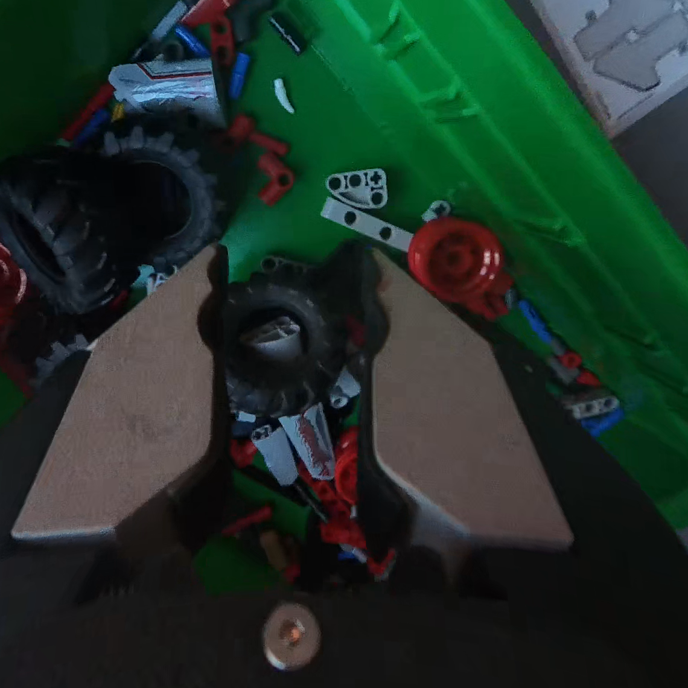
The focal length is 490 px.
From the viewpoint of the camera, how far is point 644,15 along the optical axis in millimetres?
187

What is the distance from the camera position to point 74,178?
13.5 cm

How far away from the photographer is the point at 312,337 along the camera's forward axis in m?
0.18

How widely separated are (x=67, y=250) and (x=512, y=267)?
16.2 cm

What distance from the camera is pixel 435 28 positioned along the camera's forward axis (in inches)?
4.14

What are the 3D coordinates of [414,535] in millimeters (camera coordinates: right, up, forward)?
(9, -27, 73)

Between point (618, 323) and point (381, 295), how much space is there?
0.310ft

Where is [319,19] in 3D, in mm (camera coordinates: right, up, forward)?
(-8, 105, 147)

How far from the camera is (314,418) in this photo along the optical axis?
0.21 metres

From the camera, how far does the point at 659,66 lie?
0.20m

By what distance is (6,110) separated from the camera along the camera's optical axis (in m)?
0.13

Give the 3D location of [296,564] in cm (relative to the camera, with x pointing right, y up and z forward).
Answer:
(-2.6, -11.1, 25.9)

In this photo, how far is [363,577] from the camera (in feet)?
0.86

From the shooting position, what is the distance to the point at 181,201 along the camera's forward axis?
0.17m
